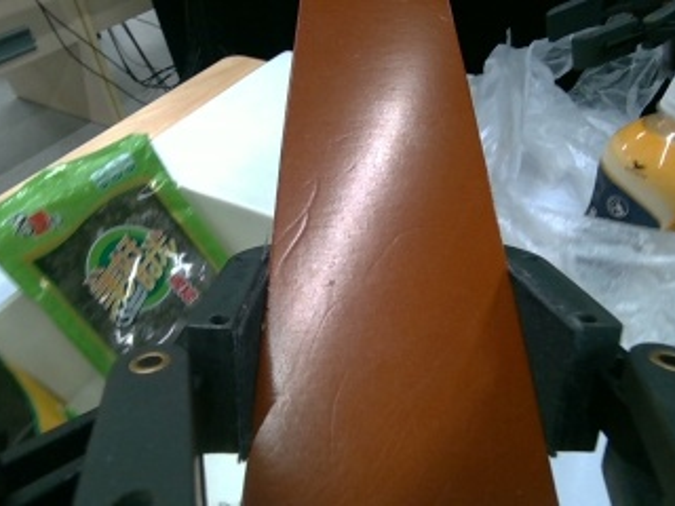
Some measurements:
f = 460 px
Quick one: depth of the spot at pixel (106,249)?
254 mm
How much distance separates the camera from the green seaweed packet at (125,262)?
261 mm
Depth comparison between the long red-brown box at (384,211) and the orange juice bottle at (669,159): which is farther?
the orange juice bottle
Between the orange juice bottle at (669,159) and the long red-brown box at (384,211), what's the distance?
209 mm
how far apart the spot at pixel (410,329) and the green seaweed packet at (125,262)
224 mm
Would the spot at pixel (530,224) be more than 400 mm from the camera in this shot?
no
Distance, the spot at pixel (1,380) to the spot at pixel (106,249)?
87 mm
